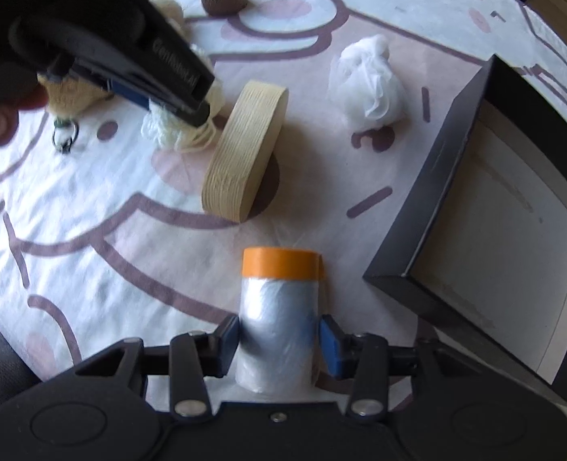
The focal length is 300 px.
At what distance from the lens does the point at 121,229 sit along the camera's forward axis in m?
0.16

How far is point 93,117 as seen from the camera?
172 mm

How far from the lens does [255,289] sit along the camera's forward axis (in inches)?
4.93

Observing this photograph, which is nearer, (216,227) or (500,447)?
(500,447)

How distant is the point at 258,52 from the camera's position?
0.20 m

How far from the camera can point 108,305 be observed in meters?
0.15

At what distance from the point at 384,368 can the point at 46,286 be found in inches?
7.74

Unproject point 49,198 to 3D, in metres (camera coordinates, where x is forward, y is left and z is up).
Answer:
(0.157, 0.156, 0.025)

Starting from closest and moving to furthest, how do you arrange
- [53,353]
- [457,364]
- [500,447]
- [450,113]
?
[500,447] → [457,364] → [53,353] → [450,113]

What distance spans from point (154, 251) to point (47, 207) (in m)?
0.09

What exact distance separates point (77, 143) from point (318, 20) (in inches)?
8.46

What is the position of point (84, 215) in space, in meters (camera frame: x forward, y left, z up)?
(0.160, 0.124, 0.012)

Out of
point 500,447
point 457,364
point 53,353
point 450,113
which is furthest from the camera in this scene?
point 450,113

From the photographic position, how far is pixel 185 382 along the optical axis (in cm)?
6.4

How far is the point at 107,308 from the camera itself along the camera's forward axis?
0.494ft

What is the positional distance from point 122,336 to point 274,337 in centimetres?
9.6

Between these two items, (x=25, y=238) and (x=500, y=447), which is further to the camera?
(x=25, y=238)

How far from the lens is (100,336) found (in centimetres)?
14.6

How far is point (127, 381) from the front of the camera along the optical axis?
6.2 centimetres

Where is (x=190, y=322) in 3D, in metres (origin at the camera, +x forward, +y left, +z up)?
(0.159, 0.052, -0.051)

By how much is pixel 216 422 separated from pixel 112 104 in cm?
20.9

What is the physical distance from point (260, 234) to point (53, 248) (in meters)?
0.14
